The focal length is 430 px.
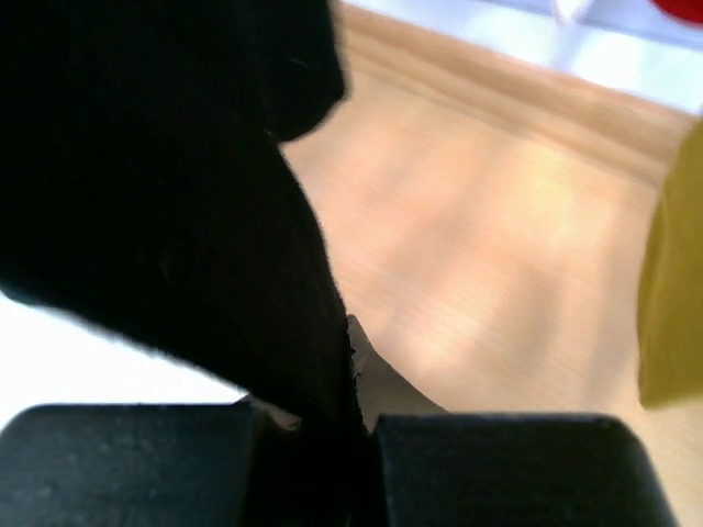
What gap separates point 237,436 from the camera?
3.3 cm

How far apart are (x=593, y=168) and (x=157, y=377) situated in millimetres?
309

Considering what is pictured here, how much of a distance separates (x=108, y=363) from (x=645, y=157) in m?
0.35

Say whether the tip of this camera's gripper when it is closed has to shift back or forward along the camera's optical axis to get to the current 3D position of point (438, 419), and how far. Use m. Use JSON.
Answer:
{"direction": "back", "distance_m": 0.116}

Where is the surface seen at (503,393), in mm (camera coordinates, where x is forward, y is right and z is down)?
(221, 79, 65)

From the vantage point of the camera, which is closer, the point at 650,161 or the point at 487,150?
the point at 650,161

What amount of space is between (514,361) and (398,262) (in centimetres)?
8.8

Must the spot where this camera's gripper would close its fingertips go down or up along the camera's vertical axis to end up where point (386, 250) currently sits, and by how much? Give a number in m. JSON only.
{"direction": "up", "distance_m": 0.031}

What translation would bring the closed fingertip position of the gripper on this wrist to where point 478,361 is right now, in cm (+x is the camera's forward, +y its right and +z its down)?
(8.2, 7.2, 3.1)

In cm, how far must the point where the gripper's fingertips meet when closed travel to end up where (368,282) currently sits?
11.5

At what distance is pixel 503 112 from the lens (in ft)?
1.01

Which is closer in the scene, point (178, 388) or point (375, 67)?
point (178, 388)

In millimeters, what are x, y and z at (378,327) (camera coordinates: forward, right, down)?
(248, 15, 35)

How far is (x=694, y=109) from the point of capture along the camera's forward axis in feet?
1.02

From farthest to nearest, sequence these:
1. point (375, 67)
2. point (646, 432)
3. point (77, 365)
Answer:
point (375, 67), point (77, 365), point (646, 432)

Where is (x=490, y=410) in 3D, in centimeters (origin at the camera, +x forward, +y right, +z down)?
(21.8, 7.1, 7.3)

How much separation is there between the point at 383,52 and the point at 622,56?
0.20 metres

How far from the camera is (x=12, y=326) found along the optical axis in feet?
0.93

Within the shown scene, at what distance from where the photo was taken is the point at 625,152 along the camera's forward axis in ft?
0.89

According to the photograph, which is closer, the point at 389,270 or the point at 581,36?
the point at 389,270

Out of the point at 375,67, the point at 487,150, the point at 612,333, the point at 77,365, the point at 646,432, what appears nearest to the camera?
the point at 646,432

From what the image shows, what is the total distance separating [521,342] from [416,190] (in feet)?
0.40

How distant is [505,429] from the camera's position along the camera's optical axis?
3.3cm

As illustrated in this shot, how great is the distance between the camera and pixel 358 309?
255mm

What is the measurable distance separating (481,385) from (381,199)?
13.8 centimetres

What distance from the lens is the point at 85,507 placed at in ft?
0.10

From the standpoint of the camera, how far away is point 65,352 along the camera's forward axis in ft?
0.88
